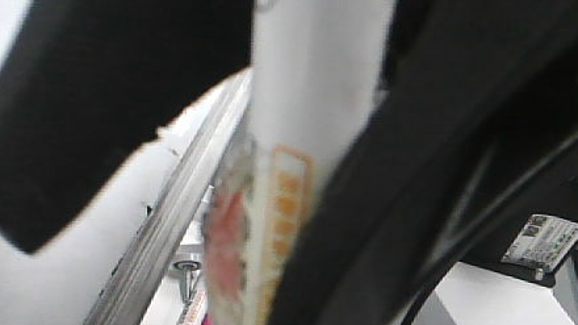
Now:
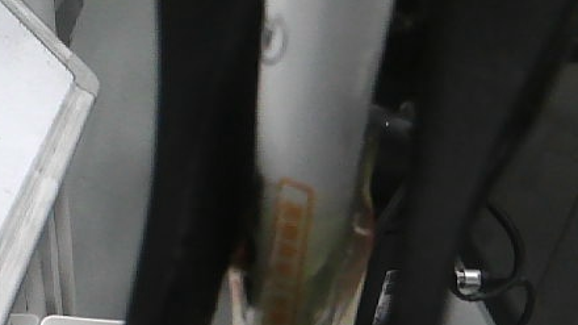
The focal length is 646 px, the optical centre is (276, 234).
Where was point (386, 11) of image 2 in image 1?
moved
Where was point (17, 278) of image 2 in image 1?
[234, 124]
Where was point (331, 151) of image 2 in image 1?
moved
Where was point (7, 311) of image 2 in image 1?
[225, 147]
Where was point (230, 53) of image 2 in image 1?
moved
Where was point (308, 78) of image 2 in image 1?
moved
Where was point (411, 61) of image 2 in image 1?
moved
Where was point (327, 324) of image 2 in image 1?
moved
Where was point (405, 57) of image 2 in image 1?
moved
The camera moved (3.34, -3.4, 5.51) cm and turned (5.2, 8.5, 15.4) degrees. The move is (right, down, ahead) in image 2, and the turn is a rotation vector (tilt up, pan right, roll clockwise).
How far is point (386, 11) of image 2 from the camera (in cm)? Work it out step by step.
In image 1: it moved, so can't triangulate
Estimated depth ≈ 7.6 cm
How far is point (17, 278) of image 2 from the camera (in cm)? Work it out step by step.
In image 1: (234, 124)
Lens distortion: small
With the camera's turn undone = (234, 124) rotated by (-5.2, -8.5, -15.4) degrees = (118, 209)
Shift in x = 118 - 17 = 101 px
Pixels from centre = 118 - 276 = -158 px
Depth = (focal length × move right - pixels from centre × move ahead) / shift = (646 × 3.34 - (-158) × 5.51) / 101 = (2157.64 - (-870.58)) / 101 = 3028.22 / 101 = 30.0 cm
